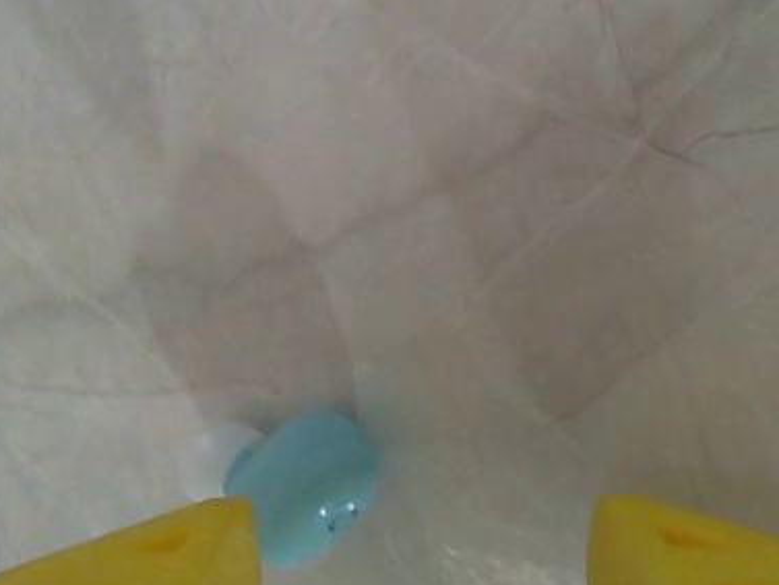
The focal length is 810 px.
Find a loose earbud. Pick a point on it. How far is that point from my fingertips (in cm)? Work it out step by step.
Where the fingertips would meet: at (420, 538), depth ≈ 9.3 cm
Loose earbud: at (300, 488), depth ≈ 9.9 cm
Ahead = object depth − fingertip depth = 9.9 − 9.3 = 0.6 cm
Right of the fingertips ≈ -1.5 cm
Down from the fingertips ≈ -0.4 cm
Straight-line distance = √(ahead² + right² + down²) = √(0.6² + (-1.5)² + (-0.4)²) = 1.7 cm
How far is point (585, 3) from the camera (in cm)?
9.0
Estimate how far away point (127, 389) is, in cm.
11.9
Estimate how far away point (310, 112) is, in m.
0.102
